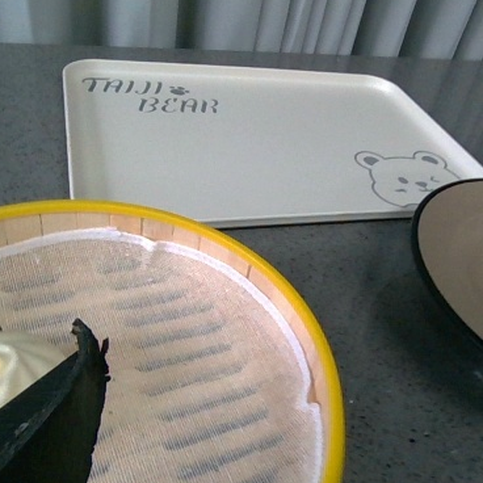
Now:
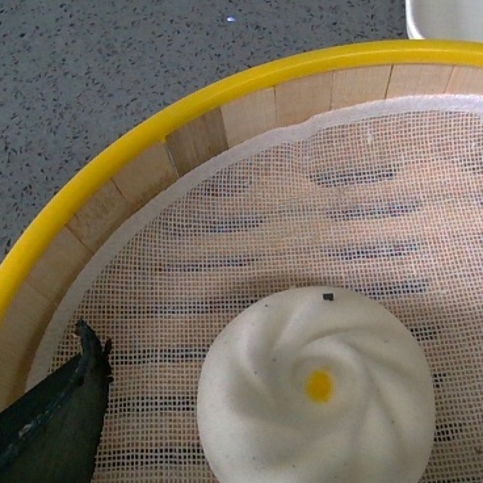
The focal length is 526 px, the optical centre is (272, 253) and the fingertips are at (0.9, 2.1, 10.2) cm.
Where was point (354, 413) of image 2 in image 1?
[10, 374]
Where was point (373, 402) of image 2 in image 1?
[22, 368]
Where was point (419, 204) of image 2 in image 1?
[72, 293]
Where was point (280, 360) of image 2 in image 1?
out of view
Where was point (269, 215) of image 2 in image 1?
out of view
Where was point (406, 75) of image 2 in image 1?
[50, 220]
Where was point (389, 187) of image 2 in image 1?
[52, 287]
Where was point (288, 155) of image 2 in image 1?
out of view
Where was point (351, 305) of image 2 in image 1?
[14, 333]
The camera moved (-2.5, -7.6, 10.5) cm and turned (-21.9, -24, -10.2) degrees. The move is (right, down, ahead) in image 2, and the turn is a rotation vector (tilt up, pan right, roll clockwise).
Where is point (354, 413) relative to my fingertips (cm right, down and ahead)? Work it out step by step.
Match in image 1: (10, 374)
Lens distortion: small
Corrected for the turn = (10, 374) rotated by (21.9, 24, 10.2) degrees = (253, 142)
Disparity in y = 142 - 413 = -271 px
Pixels from centre = 142 - 253 = -111 px
Depth = (focal length * move down - pixels from centre * move ahead) / disparity = (526 * (-7.6) - (-111) * 10.5) / (-271) = (-3997.6 - (-1165.5)) / (-271) = -2832.1 / (-271) = 10.5 cm
Right of the camera = (x - centre x) * depth / focal length = (354 - 272) * 10.5 / 526 = 1.6 cm
Down from the camera = (y - centre y) * depth / focal length = (413 - 253) * 10.5 / 526 = 3.2 cm
Offset = (right, down, depth) - fingertips = (1.6, 3.2, 10.5) - (0.9, 2.1, 10.2) = (0.7, 1.1, 0.3) cm
Between the fingers? maybe
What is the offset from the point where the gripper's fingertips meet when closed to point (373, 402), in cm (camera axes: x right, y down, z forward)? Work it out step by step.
Match in image 1: (22, 368)
Lens distortion: small
Corrected for the turn = (22, 368) rotated by (21.9, 24, 10.2) degrees = (263, 138)
Disparity in y = 138 - 402 = -264 px
Pixels from centre = 138 - 253 = -115 px
Depth = (focal length * move down - pixels from centre * move ahead) / disparity = (526 * (-7.6) - (-115) * 10.5) / (-264) = (-3997.6 - (-1207.5)) / (-264) = -2790.1 / (-264) = 10.6 cm
Right of the camera = (x - centre x) * depth / focal length = (373 - 272) * 10.6 / 526 = 2.0 cm
Down from the camera = (y - centre y) * depth / focal length = (402 - 253) * 10.6 / 526 = 3.0 cm
Offset = (right, down, depth) - fingertips = (2.0, 3.0, 10.6) - (0.9, 2.1, 10.2) = (1.1, 0.9, 0.4) cm
Between the fingers? yes
